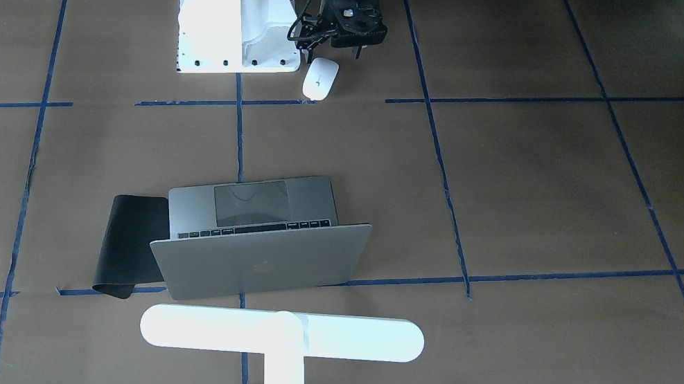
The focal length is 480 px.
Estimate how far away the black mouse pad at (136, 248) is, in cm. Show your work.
Edge pixels: (123, 300), (150, 195)
True size ≈ 19.9 cm
Size in the image = √((150 − 123)² + (300 − 195)²) = 108 px
Distance from the camera = focal length × true size / size in the image = 480 × 19.9 / 108 = 88.4 cm
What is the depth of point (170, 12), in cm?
108.5
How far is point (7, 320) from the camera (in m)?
0.796
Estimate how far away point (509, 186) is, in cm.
94.5
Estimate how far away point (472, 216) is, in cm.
91.6
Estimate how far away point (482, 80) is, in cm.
105.5
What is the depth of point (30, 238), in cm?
85.1
